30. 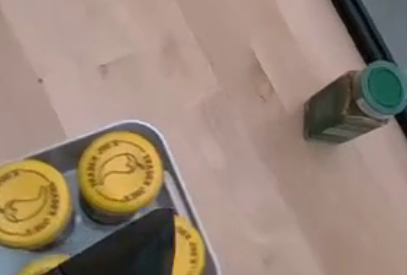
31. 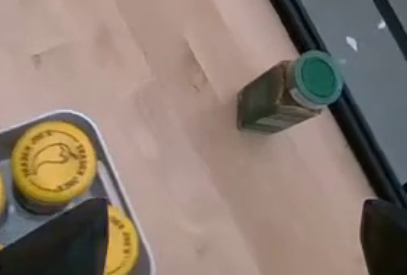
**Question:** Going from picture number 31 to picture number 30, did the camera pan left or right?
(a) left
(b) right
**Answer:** a

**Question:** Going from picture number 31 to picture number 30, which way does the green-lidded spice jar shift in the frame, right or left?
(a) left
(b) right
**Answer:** b

